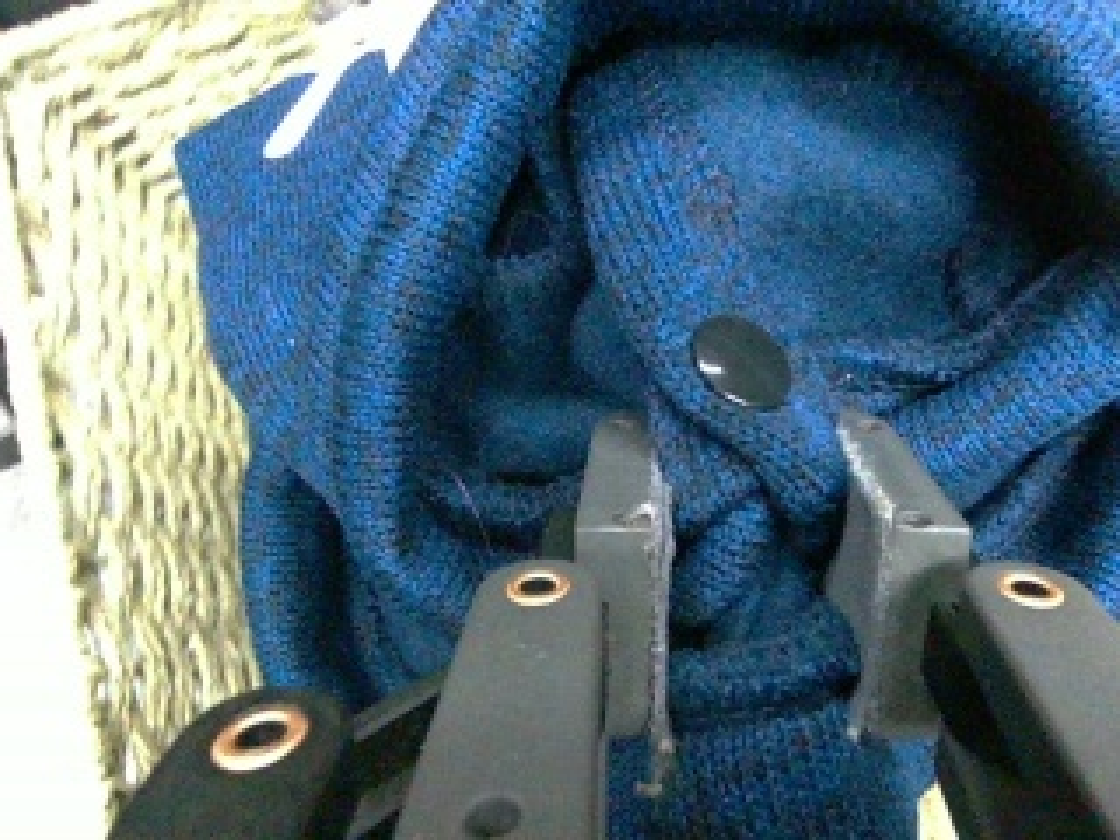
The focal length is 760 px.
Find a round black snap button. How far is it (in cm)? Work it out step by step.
Pixel: (740, 362)
Endpoints: (694, 362), (785, 362)
Size in pixels = 785 - 694 = 91 px
Real size: about 1.1 cm
Depth = focal length * real size / size in pixels = 760 * 1.1 / 91 = 9.2 cm
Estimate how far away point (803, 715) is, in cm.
8.8
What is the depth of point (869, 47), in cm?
9.7
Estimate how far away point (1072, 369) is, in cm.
9.6
